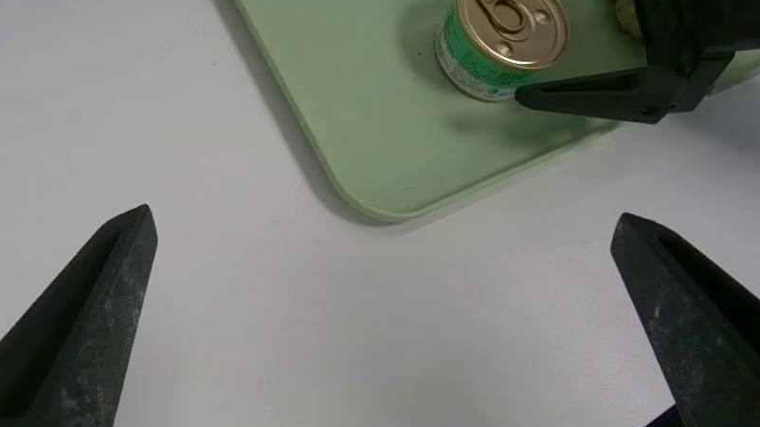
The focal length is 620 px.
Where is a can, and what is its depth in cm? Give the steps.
Location: (504, 30)
Edge pixels: (449, 10), (554, 62)
Size in the image = sqrt((554 - 449)^2 + (62 - 10)^2) = 117 px
True size ≈ 6.1 cm
Distance = focal length * true size / size in the image = 620 * 6.1 / 117 = 32.3 cm
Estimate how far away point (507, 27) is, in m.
0.318
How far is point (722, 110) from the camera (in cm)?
39.3
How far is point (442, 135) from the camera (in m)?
0.328
